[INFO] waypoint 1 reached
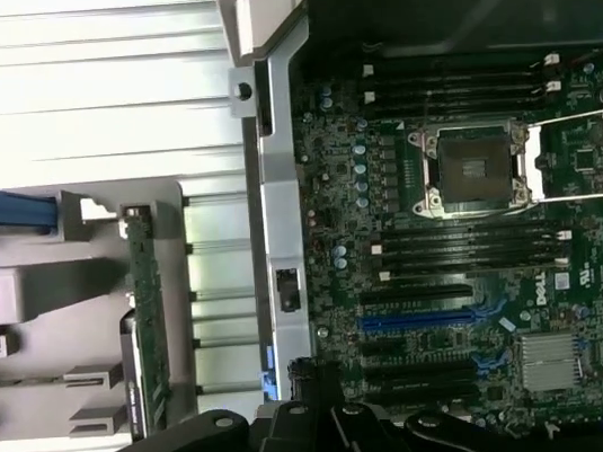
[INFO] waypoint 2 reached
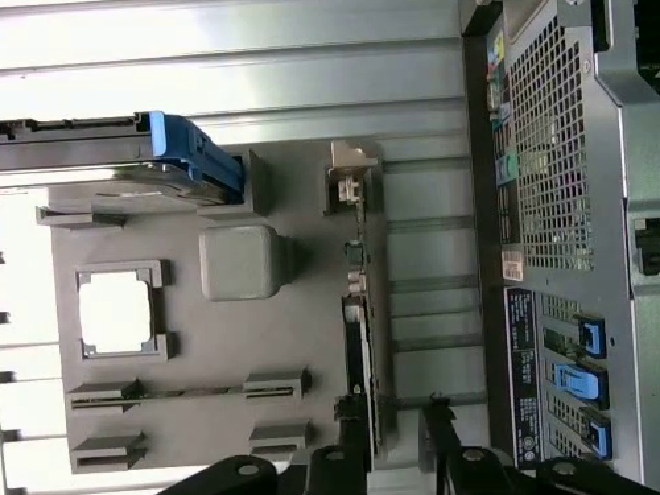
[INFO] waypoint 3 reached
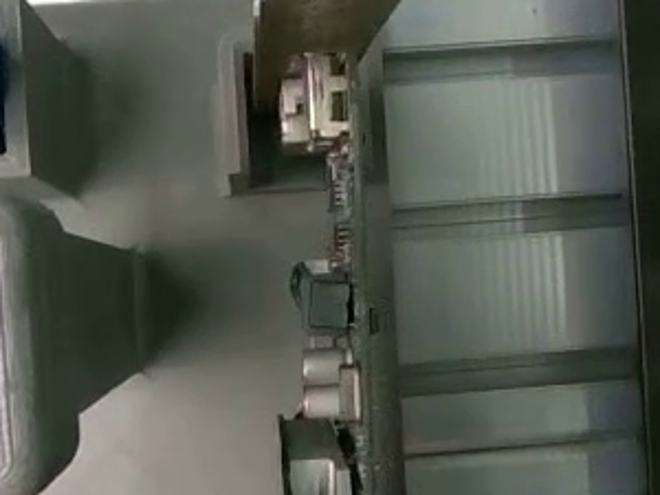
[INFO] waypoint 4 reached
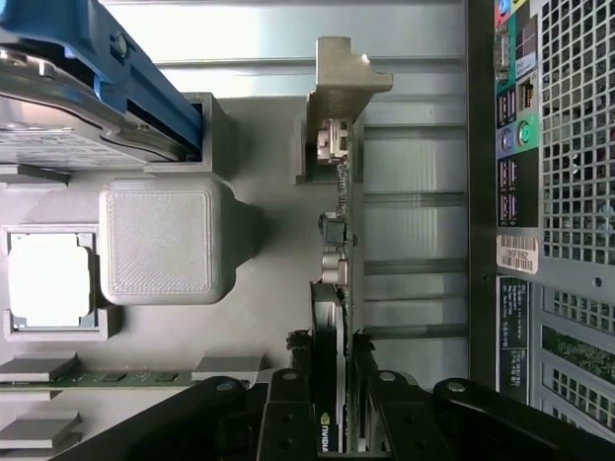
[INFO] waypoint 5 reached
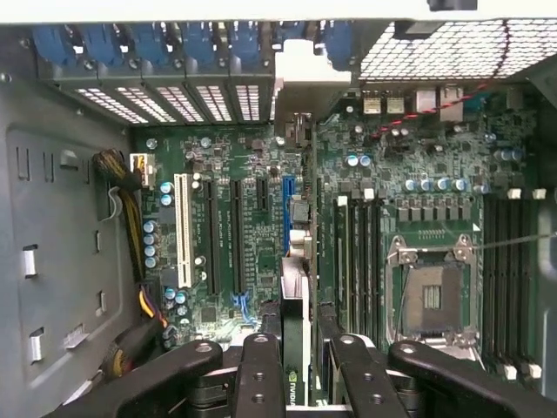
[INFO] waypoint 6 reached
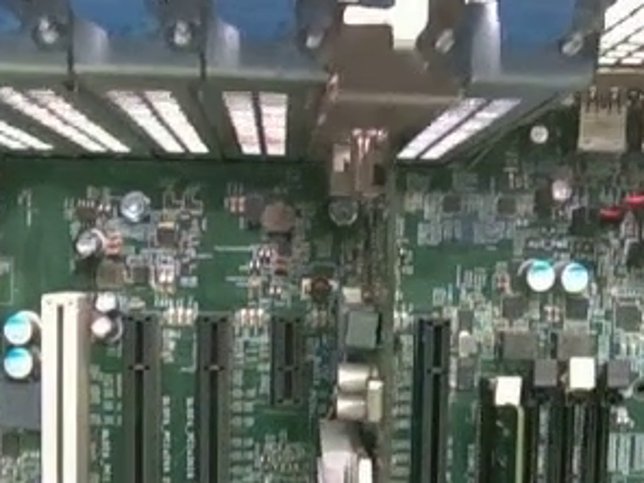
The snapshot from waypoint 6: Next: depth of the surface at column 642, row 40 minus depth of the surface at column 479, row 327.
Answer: -5.6 cm
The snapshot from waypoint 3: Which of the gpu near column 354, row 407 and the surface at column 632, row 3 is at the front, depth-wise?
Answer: The gpu near column 354, row 407
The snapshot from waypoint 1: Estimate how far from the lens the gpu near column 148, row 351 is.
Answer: 29.5 cm
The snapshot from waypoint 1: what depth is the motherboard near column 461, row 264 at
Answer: 35.5 cm
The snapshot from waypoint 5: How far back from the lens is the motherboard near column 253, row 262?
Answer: 27.2 cm
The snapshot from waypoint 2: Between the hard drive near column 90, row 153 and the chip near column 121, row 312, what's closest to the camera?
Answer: The hard drive
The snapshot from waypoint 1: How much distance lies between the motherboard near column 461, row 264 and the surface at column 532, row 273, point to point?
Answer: 5.9 cm
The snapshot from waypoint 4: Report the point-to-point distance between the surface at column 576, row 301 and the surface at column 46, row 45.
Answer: 22.4 cm
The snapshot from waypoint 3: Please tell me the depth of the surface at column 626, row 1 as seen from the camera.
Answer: 21.1 cm
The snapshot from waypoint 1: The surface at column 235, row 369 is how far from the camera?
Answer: 36.5 cm
